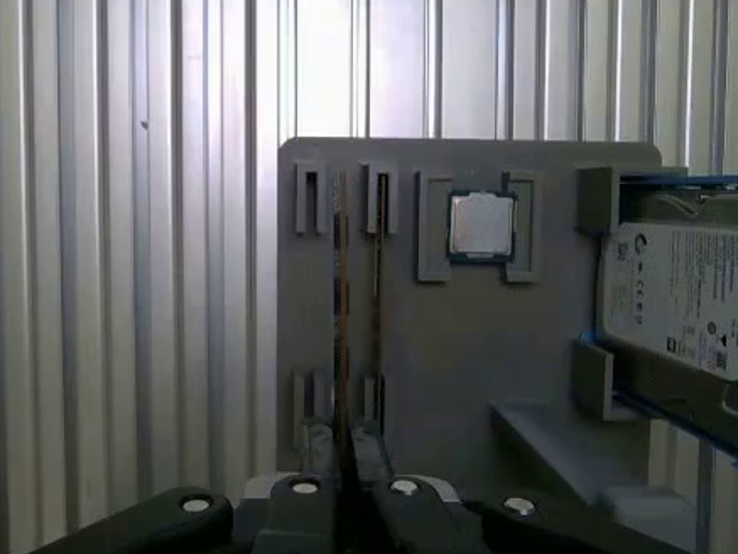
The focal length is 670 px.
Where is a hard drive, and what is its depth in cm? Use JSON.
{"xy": [713, 271], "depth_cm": 26.4}
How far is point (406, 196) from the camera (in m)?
0.351
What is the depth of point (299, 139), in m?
0.353
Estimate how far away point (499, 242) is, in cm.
34.4
